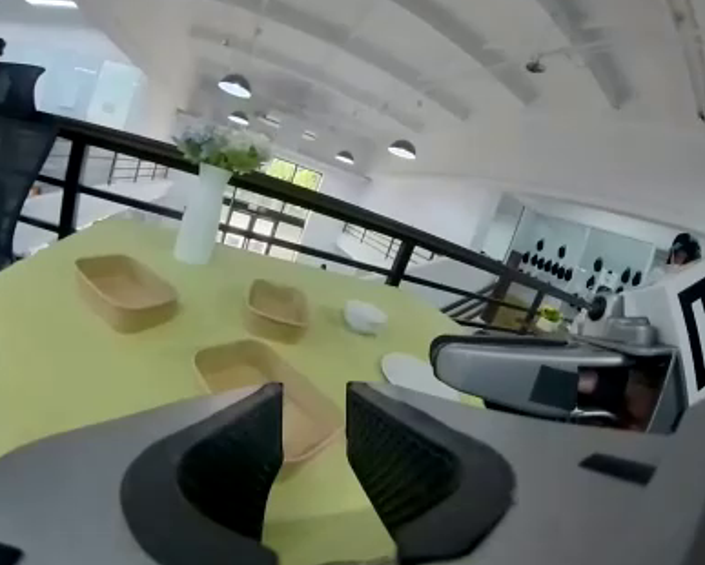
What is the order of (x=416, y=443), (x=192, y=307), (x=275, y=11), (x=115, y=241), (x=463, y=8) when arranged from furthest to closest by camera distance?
(x=275, y=11), (x=463, y=8), (x=115, y=241), (x=192, y=307), (x=416, y=443)

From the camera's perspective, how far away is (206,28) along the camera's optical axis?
2969 mm

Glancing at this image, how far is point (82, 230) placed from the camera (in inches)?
17.74

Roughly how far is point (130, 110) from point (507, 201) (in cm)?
727.3

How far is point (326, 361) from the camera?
45.2 centimetres

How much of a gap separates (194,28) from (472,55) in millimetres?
4459

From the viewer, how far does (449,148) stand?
505.2 centimetres

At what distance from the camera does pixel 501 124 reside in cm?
412.7

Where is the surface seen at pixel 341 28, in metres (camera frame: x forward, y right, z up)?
(3.041, -0.051, 3.693)

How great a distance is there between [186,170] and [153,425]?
0.973 metres

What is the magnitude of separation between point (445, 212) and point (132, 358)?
569.0cm

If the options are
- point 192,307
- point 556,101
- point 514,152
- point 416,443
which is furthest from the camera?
point 514,152

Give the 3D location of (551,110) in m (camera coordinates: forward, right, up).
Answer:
(3.414, 3.232, 2.578)

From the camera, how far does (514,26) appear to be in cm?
220.8

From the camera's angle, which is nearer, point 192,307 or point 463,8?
point 192,307

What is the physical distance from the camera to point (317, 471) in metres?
0.255

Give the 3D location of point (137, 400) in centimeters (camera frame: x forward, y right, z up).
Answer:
(22.3, -21.2, -12.7)

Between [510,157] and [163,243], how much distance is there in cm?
510.4

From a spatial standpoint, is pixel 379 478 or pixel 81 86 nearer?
pixel 379 478

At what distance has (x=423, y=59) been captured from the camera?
3376 mm

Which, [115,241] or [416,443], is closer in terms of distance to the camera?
[416,443]

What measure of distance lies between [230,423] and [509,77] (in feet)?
16.089

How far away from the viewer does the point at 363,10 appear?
8.579ft
